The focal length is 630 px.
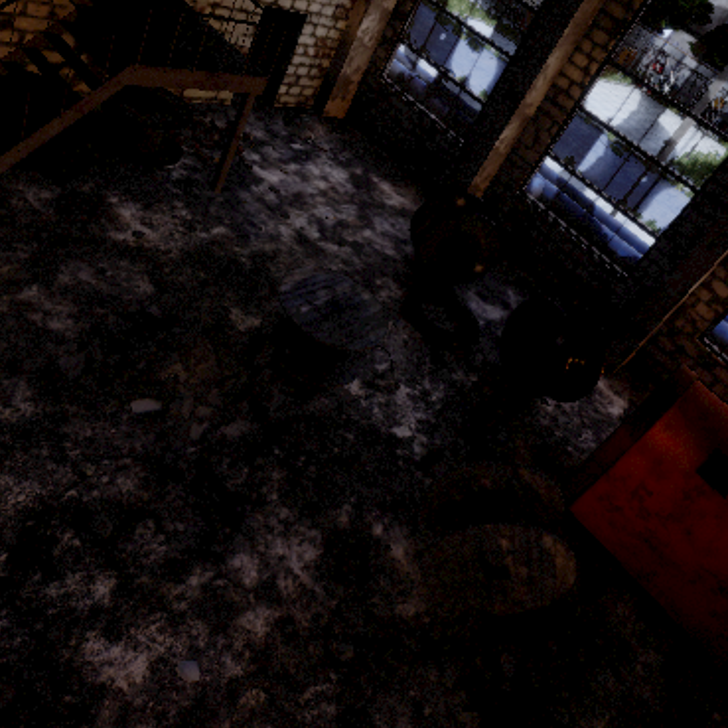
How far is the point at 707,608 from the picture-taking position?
7.81 m

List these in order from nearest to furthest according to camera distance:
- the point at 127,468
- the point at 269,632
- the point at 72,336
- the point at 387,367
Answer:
the point at 269,632 → the point at 127,468 → the point at 72,336 → the point at 387,367

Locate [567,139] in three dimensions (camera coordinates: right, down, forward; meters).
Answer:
(8.51, -9.46, 24.88)

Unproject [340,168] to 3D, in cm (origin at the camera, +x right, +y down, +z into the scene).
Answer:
(-49, -424, 1310)

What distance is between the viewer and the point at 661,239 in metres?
11.1

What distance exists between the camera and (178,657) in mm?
5623

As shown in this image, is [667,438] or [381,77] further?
[381,77]

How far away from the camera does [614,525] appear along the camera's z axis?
27.2 ft

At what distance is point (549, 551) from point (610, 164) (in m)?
22.8

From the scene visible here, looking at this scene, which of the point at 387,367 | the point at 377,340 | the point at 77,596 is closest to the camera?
the point at 77,596

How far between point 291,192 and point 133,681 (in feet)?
27.3

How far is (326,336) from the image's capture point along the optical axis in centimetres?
797

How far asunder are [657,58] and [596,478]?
5337 cm

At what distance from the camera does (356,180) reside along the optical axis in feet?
42.8

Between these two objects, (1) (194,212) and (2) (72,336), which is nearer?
(2) (72,336)

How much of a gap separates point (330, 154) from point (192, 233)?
195 inches

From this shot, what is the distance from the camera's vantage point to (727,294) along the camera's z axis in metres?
10.7

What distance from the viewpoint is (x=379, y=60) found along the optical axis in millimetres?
13925

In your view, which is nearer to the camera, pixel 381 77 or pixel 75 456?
pixel 75 456

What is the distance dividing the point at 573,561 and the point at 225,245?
6.43m

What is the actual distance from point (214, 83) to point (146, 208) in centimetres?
214

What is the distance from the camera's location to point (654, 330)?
36.6 ft

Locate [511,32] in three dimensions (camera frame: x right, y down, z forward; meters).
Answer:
(9.40, -21.10, 37.00)
